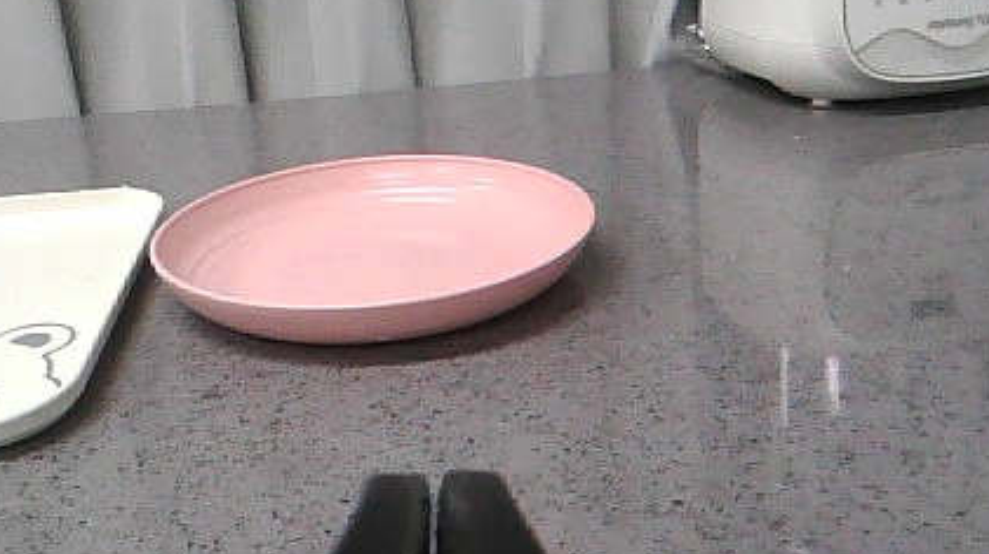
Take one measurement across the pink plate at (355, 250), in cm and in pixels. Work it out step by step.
Real size ≈ 18.8 cm
Opposite edges: (154, 264), (585, 235)
Size in the image = √((585 − 154)² + (264 − 235)²) = 432 px
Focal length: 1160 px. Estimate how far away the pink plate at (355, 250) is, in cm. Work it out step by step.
Depth = focal length × real size / size in the image = 1160 × 18.8 / 432 = 50.5 cm
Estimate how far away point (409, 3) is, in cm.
90.1
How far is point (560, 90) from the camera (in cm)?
87.0
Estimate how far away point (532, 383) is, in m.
0.427
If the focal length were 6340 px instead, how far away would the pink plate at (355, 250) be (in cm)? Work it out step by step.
Depth = focal length × real size / size in the image = 6340 × 18.8 / 432 = 275.9 cm
